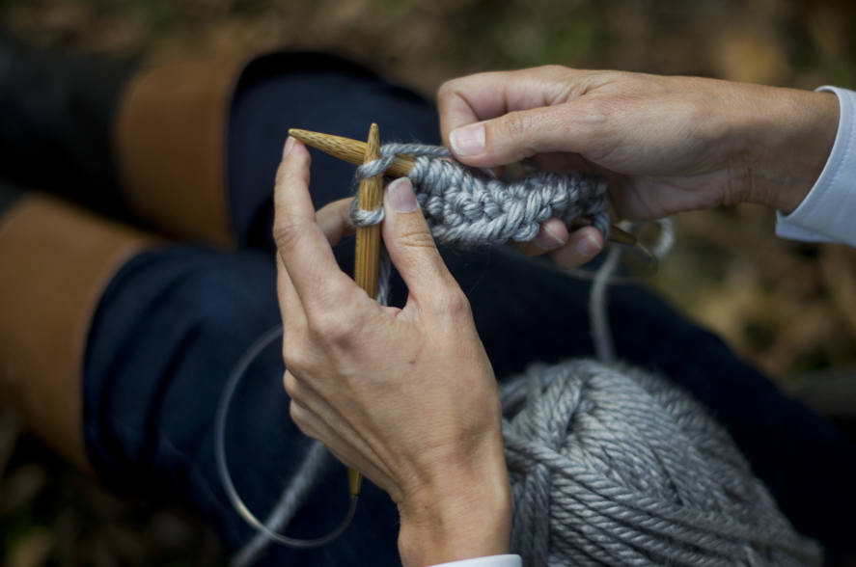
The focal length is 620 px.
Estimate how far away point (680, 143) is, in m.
0.244
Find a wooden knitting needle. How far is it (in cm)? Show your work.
Location: (368, 246)
Opposite edges: (356, 495), (373, 124)
Apparent size = √((373 − 356)² + (495 − 124)²) = 371 px
Actual size ≈ 13.5 cm
Depth = focal length × actual size ÷ apparent size = 620 × 13.5 ÷ 371 = 22.6 cm
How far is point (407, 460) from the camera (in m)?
0.207
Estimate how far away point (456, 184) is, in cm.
23.9
